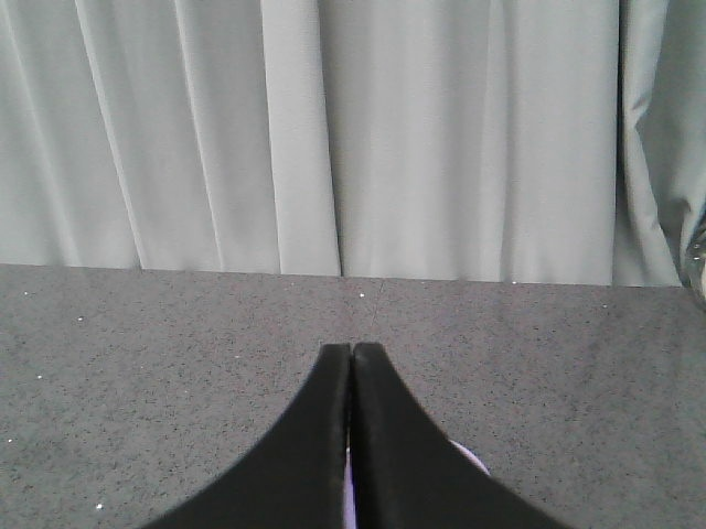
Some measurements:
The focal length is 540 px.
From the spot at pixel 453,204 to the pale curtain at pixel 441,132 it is 10.1cm.
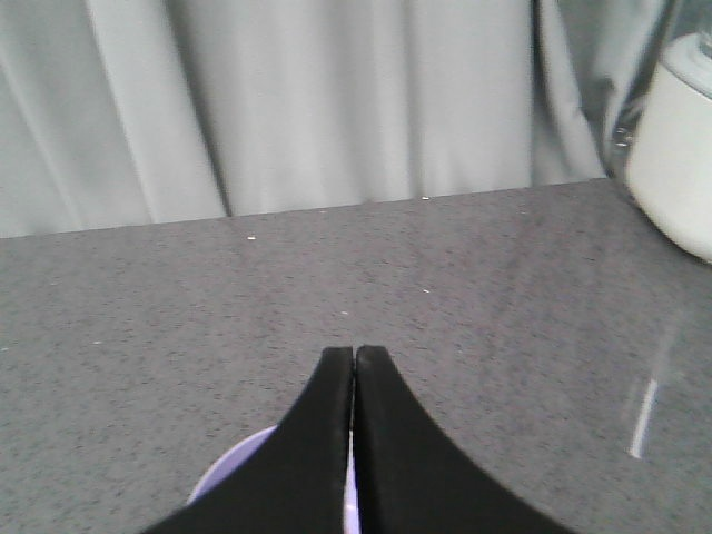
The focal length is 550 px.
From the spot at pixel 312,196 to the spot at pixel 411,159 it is 13.0cm.
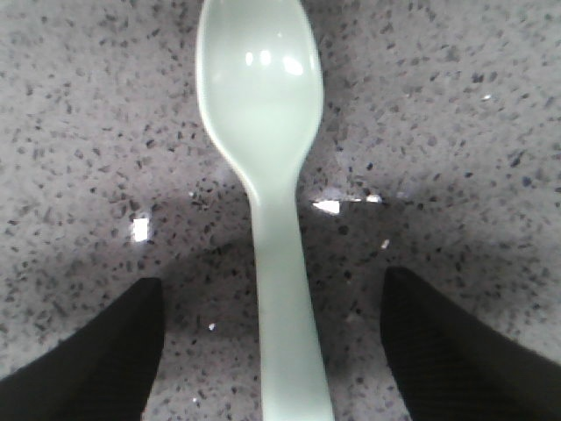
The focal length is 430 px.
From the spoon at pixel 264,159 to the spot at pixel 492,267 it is 7.5cm.
